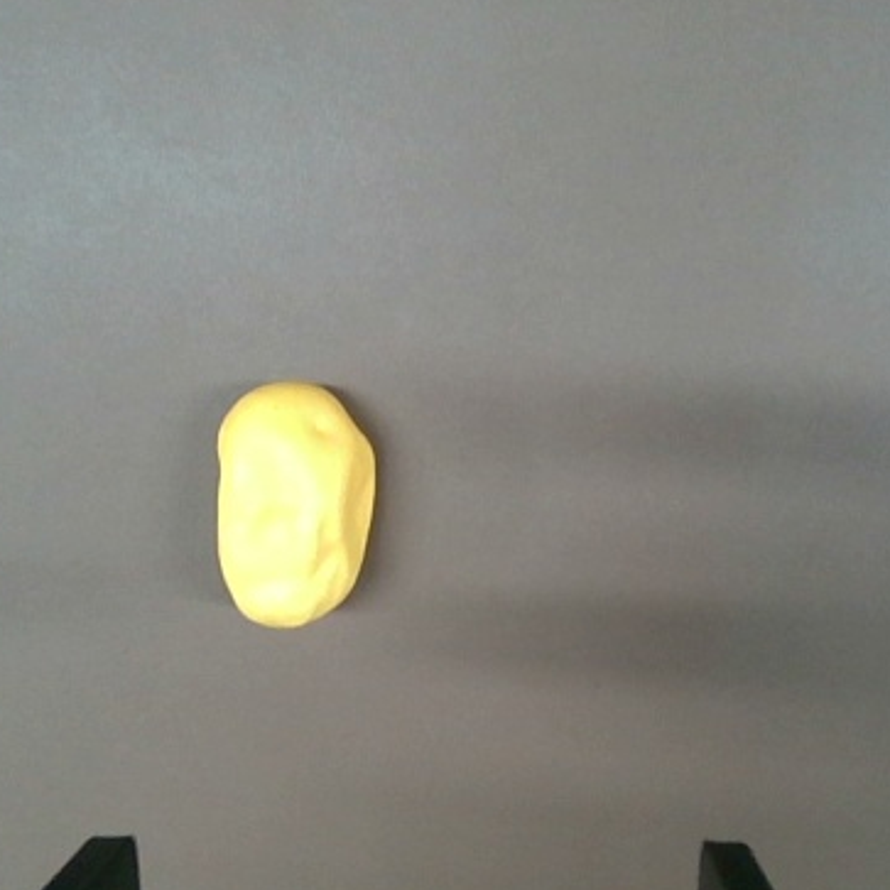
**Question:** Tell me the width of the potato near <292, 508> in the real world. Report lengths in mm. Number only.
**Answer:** 57

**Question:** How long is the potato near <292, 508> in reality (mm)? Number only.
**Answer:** 90

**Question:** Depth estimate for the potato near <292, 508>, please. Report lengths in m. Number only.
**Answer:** 0.338

